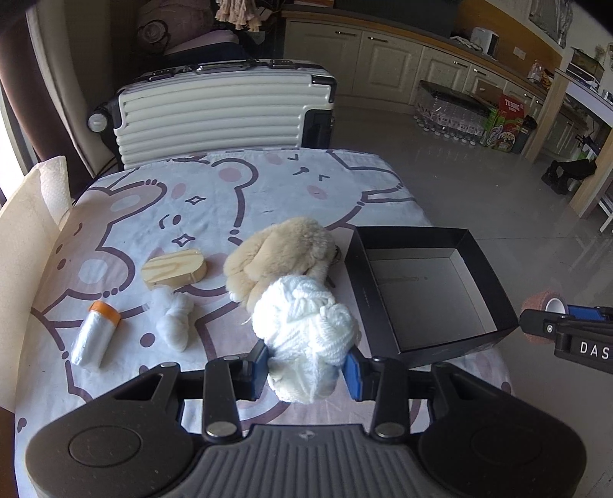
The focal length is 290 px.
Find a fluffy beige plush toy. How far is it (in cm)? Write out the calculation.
Location: (299, 246)
Opposite edges: (226, 285), (333, 238)
Apparent span = sqrt((333 - 226)^2 + (285 - 238)^2) = 117 px
True span: about 14.7 cm
Depth = focal length * true span / apparent span = 290 * 14.7 / 117 = 36.4 cm
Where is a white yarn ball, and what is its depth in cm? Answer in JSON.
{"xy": [309, 332], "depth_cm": 13.2}
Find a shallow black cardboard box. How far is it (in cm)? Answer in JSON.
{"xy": [431, 298], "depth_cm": 39.4}
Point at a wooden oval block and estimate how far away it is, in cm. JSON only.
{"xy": [175, 270], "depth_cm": 35.6}
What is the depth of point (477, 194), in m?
0.951
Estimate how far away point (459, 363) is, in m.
0.334
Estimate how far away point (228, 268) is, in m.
0.348
